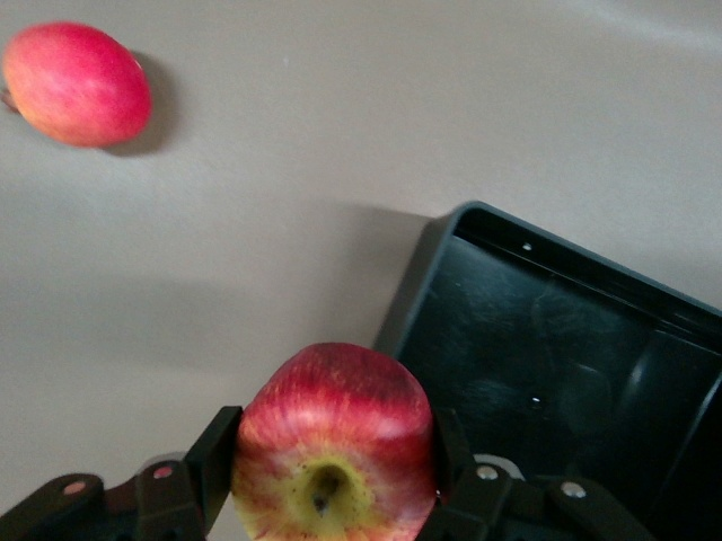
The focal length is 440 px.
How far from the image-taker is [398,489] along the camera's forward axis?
0.416ft

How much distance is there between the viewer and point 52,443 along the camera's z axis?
353 mm

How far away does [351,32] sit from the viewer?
0.33 m

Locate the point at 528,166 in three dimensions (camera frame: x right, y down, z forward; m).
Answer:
(0.131, -0.087, 0.348)

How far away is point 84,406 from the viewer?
350 mm

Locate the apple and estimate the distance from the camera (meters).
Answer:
(334, 446), 0.126 meters

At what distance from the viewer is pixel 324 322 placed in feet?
1.16

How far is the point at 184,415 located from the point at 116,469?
7.4cm

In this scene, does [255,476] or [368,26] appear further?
[368,26]

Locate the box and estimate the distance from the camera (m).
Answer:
(564, 360), 0.372 m

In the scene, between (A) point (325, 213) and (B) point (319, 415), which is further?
(A) point (325, 213)

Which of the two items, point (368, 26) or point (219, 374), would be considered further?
point (219, 374)

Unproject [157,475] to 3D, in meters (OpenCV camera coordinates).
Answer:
(-0.052, 0.051, 0.110)

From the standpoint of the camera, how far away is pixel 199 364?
0.35m

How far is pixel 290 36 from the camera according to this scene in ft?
1.06

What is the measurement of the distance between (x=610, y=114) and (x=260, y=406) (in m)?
0.36

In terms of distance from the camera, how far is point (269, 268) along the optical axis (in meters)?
0.35

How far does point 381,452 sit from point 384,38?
307 millimetres

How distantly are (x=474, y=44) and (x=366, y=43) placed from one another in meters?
0.08
